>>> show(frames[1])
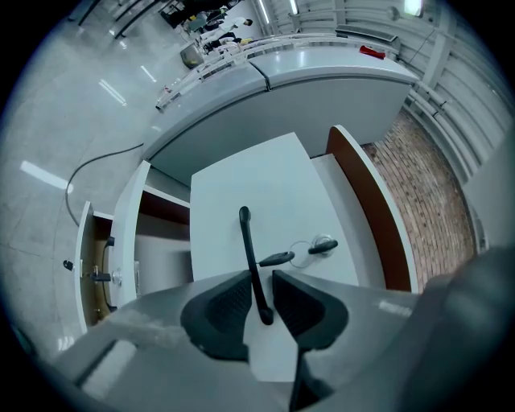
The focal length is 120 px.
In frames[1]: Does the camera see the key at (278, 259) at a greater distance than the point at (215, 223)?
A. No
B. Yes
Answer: A.
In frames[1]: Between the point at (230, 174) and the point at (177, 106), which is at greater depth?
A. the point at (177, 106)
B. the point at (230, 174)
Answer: A.
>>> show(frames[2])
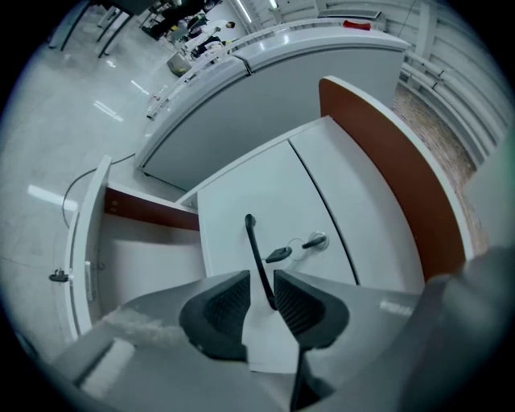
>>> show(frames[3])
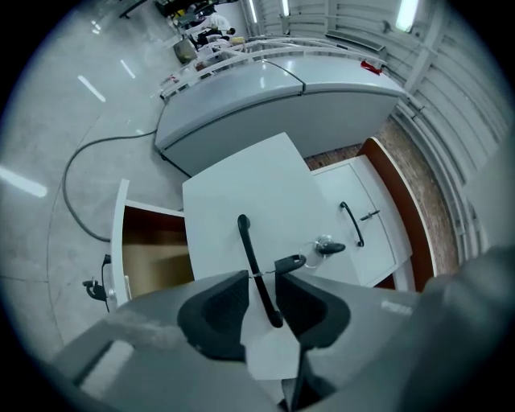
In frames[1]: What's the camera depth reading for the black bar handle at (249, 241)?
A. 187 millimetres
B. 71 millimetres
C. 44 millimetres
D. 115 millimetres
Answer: D.
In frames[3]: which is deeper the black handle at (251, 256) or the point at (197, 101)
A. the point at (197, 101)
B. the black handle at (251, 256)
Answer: A.
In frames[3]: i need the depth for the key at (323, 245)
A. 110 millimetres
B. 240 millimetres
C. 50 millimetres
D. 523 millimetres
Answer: A.
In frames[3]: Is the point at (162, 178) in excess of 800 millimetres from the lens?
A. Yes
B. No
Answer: B.
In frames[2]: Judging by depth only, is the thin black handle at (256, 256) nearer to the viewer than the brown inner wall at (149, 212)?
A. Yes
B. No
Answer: A.
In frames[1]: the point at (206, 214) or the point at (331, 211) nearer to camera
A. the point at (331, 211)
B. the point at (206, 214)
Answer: A.
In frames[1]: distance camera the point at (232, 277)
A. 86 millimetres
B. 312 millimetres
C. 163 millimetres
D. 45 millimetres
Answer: A.
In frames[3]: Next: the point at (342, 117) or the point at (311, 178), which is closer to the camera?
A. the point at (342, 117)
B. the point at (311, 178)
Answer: B.
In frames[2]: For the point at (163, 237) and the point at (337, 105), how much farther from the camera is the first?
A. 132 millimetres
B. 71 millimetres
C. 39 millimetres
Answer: A.
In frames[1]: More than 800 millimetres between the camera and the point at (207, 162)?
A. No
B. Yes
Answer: A.
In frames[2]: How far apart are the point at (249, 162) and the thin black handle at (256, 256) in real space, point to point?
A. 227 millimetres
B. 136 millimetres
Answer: B.
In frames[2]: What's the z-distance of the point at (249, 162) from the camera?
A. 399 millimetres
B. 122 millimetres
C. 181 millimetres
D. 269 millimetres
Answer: C.
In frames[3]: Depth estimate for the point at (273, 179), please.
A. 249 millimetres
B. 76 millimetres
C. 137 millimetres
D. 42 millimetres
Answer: C.
